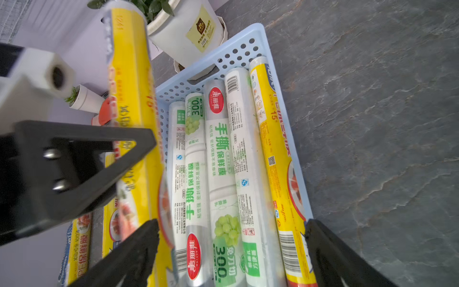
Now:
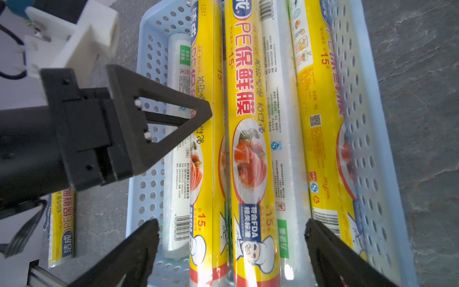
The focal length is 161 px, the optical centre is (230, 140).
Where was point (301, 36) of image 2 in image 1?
[258, 100]
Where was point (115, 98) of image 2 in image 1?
moved
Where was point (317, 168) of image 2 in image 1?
[276, 198]
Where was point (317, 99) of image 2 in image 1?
[271, 144]
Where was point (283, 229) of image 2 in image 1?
[253, 251]
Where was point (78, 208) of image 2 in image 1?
[92, 255]
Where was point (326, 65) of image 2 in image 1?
[275, 120]
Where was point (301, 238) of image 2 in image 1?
[269, 257]
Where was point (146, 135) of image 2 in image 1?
moved
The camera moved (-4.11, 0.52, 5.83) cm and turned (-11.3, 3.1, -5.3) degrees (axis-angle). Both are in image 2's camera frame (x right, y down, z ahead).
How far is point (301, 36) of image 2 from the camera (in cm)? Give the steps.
Same point in image 1: (258, 100)
Lens distortion: small, but non-square pixels can throw off triangulation
Estimated depth ≈ 17.7 cm
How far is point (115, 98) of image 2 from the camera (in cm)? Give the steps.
Same point in image 1: it moved, so can't triangulate
Estimated depth ≈ 9.7 cm
